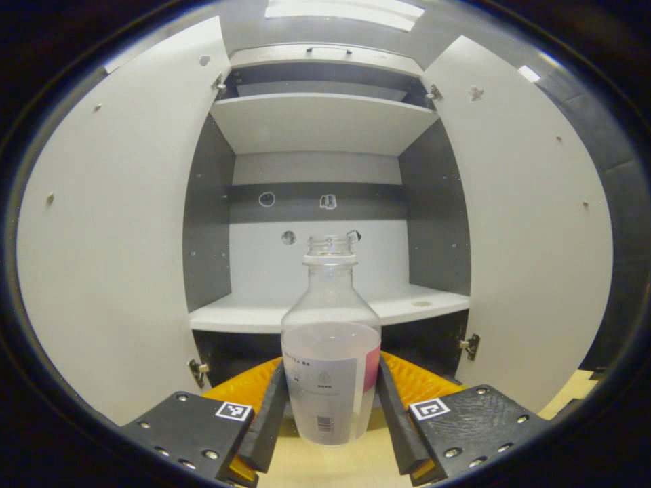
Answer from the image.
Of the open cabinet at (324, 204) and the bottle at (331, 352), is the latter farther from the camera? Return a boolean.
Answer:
false
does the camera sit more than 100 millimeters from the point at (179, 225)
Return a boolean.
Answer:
true
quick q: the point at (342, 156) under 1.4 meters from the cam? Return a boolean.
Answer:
true
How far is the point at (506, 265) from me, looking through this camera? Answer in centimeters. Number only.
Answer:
25.9
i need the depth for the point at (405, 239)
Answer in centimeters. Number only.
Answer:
62.6
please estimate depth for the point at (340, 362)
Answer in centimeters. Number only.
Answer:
9.7
